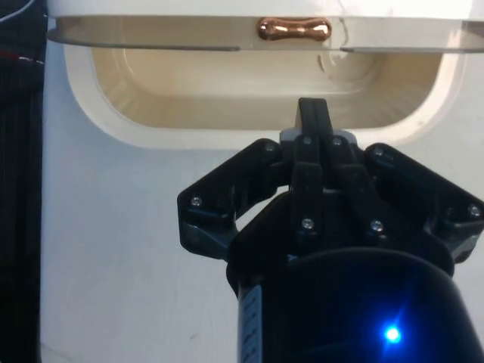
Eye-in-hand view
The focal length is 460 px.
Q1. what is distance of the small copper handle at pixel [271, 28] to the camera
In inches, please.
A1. 10.8 in

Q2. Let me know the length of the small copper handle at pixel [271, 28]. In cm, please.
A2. 4.4 cm

